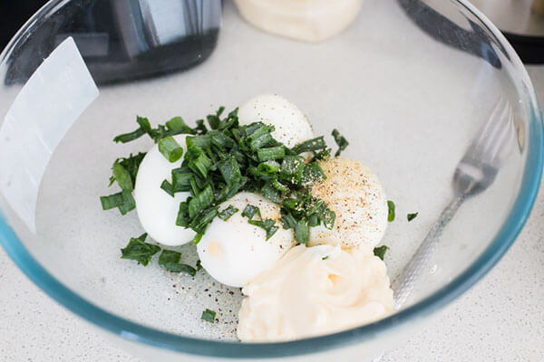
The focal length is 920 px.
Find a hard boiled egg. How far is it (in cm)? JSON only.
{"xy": [159, 199], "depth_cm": 50.1}
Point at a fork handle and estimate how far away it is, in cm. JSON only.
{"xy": [423, 253], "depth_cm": 51.2}
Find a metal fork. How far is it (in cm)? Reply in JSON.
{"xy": [463, 187], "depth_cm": 52.7}
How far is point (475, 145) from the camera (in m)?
0.532
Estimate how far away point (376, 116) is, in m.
0.584
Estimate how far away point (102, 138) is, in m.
0.569
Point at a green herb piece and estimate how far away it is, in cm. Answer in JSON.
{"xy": [140, 250], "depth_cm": 52.5}
